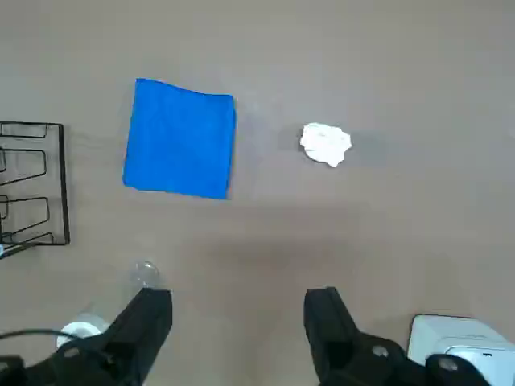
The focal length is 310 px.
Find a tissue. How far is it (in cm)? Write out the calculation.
Position in the image: (326, 145)
Opposite edges: (301, 134), (345, 151)
Apparent span = √((345 - 301)² + (151 - 134)²) = 47 px
True span ≈ 8.4 cm
Depth = focal length × true span / apparent span = 310 × 8.4 / 47 = 55.4 cm
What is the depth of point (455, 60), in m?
0.55
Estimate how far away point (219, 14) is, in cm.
53.3
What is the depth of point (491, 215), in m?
0.59
